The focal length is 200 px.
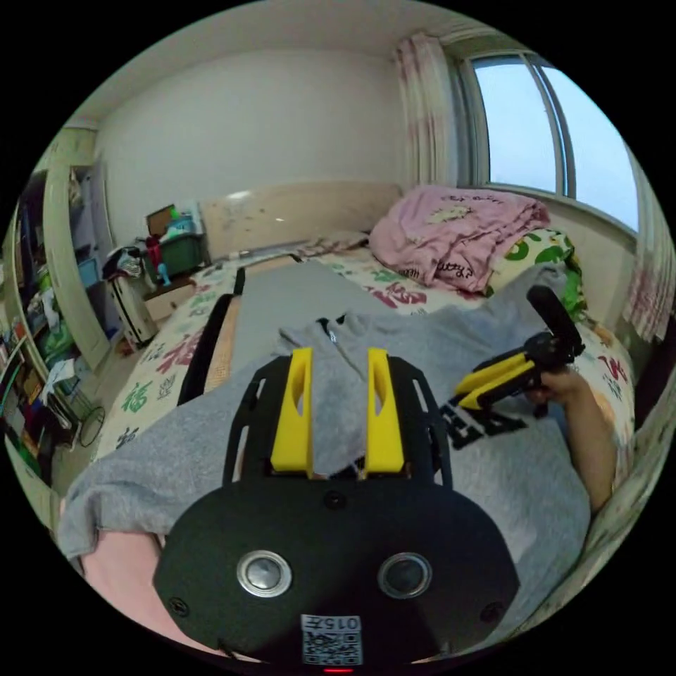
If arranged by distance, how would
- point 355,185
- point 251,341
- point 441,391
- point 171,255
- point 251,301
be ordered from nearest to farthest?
point 441,391 → point 251,341 → point 251,301 → point 171,255 → point 355,185

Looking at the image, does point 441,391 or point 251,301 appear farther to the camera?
point 251,301

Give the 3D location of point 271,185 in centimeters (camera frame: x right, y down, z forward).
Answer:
(-87.4, -205.6, 198.5)

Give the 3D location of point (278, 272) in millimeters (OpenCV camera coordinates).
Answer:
(-480, -578, 1467)

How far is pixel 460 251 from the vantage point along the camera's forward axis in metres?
0.950

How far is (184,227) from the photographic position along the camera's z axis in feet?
5.427

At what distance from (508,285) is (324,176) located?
8.610 feet

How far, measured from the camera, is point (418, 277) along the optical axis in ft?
3.568

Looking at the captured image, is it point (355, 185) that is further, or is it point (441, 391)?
point (355, 185)

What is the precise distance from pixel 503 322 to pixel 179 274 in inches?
116.93

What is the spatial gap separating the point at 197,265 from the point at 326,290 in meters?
2.025

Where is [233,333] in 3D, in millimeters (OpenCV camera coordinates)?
(-436, -50, 752)

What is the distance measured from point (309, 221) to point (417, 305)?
224.2cm

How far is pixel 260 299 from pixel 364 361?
74.6 centimetres

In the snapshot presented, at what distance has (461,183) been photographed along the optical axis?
5.418 ft

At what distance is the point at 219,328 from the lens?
79.1cm

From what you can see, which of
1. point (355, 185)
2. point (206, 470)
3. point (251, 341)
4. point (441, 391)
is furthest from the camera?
point (355, 185)

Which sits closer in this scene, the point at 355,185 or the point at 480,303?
the point at 480,303

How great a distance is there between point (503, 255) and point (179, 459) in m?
1.569

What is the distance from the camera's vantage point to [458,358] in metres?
0.545

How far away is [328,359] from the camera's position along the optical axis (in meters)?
0.566

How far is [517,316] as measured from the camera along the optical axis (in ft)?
2.258

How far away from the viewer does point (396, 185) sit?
7.824 ft
